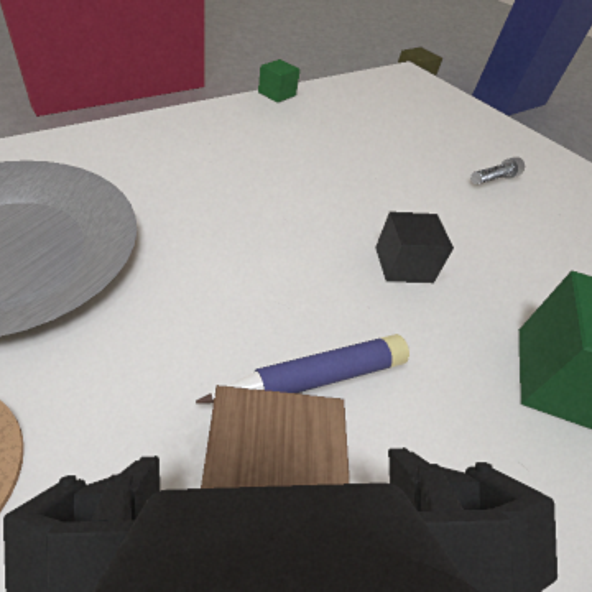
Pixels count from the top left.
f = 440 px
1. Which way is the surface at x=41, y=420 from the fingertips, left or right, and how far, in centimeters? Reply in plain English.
The horizontal offset in the image from the tool tip to the surface at x=41, y=420 is 11.8 cm to the left.
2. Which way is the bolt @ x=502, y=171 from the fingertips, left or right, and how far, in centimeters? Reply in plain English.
The horizontal offset in the image from the tool tip to the bolt @ x=502, y=171 is 21.3 cm to the right.
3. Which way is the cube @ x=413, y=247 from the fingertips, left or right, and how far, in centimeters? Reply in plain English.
The horizontal offset in the image from the tool tip to the cube @ x=413, y=247 is 9.4 cm to the right.
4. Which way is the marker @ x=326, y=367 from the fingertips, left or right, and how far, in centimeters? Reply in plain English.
The horizontal offset in the image from the tool tip to the marker @ x=326, y=367 is 3.0 cm to the right.
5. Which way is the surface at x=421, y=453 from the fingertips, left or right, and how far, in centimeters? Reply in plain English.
The horizontal offset in the image from the tool tip to the surface at x=421, y=453 is 7.9 cm to the right.
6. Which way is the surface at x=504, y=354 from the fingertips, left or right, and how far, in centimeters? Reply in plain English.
The horizontal offset in the image from the tool tip to the surface at x=504, y=354 is 14.9 cm to the right.
